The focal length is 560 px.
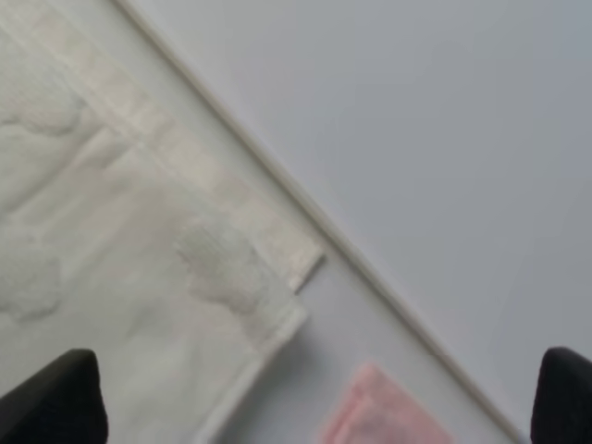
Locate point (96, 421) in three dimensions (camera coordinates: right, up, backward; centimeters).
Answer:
(-4.1, -4.0, -11.7)

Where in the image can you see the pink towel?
[379, 416]

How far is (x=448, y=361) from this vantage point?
25.7 centimetres

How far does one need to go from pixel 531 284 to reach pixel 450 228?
0.055 meters

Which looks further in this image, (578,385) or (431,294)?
(431,294)

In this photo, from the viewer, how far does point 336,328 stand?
23.8 cm

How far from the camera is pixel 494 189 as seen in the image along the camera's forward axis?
0.293 m

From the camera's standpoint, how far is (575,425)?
101mm

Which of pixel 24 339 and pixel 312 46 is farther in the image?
pixel 312 46

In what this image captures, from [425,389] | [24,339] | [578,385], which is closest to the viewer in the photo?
[578,385]

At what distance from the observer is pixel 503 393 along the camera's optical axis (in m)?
0.265

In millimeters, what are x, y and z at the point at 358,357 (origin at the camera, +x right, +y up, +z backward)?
(27, -56, -239)

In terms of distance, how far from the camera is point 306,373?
227 millimetres

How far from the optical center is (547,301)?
291 mm

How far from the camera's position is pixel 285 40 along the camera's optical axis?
0.833 feet

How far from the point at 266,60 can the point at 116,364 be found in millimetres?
145

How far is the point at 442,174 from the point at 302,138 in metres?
0.076
